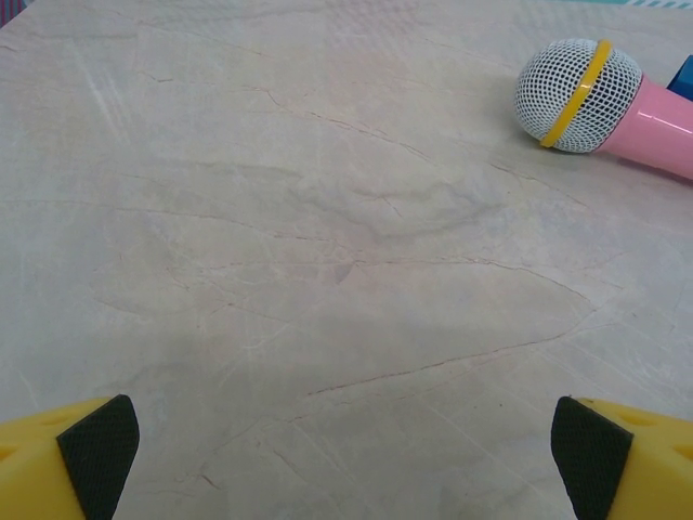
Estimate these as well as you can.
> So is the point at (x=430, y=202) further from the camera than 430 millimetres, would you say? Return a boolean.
false
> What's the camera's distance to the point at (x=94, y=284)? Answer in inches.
roughly 6.7 inches
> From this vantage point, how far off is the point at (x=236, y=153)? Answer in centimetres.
roughly 22.1 centimetres
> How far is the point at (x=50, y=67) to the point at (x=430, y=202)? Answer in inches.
roughly 10.0 inches
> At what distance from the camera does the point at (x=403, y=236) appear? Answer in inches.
roughly 7.4 inches
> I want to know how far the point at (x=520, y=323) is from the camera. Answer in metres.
roughly 0.165 metres
